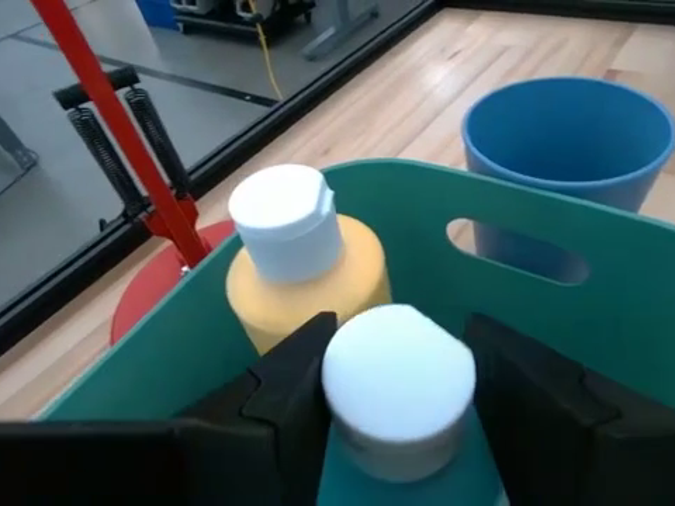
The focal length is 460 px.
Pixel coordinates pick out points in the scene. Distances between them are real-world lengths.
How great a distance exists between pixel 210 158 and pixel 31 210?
2.052m

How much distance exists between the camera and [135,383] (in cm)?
16.2

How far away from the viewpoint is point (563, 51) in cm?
48.2

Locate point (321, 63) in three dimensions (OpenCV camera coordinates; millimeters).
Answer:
(-86, -1040, 2513)

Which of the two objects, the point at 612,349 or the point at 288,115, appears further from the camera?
the point at 288,115

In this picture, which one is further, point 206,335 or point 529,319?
point 529,319

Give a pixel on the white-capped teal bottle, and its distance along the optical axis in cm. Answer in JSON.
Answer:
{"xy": [397, 387], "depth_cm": 8.1}

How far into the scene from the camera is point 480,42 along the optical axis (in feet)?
1.743

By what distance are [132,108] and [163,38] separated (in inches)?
139.42

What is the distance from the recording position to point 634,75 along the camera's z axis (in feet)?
1.397

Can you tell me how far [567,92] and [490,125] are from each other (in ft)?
0.136

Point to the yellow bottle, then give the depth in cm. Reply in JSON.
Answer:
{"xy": [298, 267], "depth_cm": 12.2}

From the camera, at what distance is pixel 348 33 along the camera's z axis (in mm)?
2749

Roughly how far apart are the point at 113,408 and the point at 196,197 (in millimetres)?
280

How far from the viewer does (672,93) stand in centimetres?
39.4

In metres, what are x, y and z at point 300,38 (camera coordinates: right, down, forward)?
(-0.226, -1.321, 2.820)

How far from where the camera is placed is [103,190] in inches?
81.13

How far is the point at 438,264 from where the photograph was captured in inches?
8.49

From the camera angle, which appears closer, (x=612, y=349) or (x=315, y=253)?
(x=315, y=253)
